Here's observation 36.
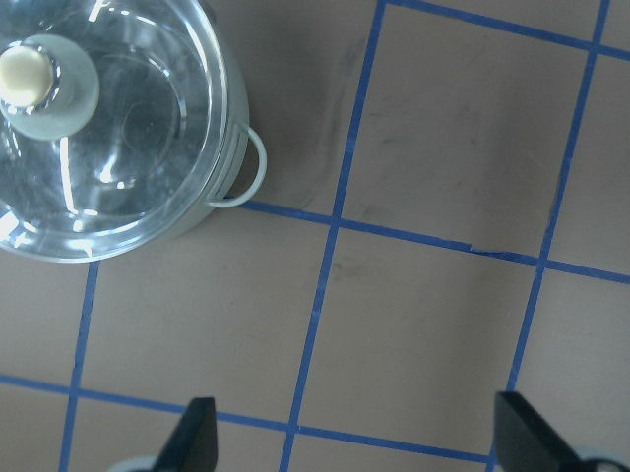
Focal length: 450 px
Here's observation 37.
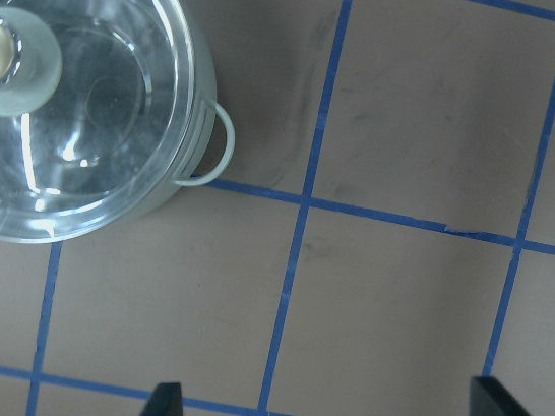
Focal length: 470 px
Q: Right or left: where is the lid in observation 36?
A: left
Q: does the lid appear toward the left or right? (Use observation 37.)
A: left
